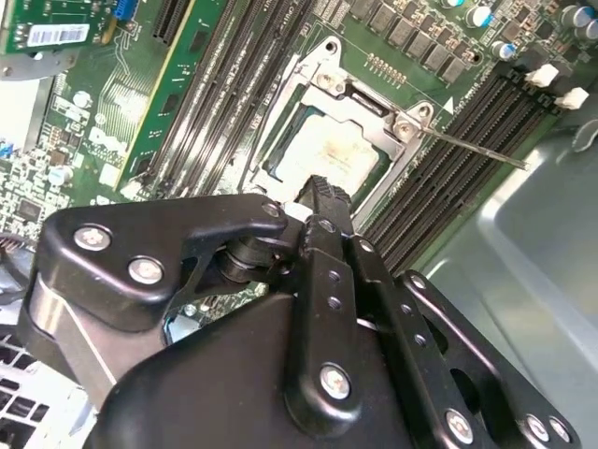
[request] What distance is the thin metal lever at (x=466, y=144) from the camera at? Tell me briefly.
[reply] 19.3 cm.
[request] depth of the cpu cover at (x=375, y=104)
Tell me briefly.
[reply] Depth: 18.0 cm.
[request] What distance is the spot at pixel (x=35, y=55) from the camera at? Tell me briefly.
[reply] Somewhere near 12.7 cm.
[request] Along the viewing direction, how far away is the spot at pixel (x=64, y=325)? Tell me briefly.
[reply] 6.7 cm from the camera.
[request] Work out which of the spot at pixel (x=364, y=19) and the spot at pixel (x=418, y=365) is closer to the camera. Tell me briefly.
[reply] Closer: the spot at pixel (x=418, y=365)
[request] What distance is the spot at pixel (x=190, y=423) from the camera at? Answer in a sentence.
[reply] It's about 5.2 cm away.
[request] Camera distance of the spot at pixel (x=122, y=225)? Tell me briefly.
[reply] Estimated at 7.6 cm.
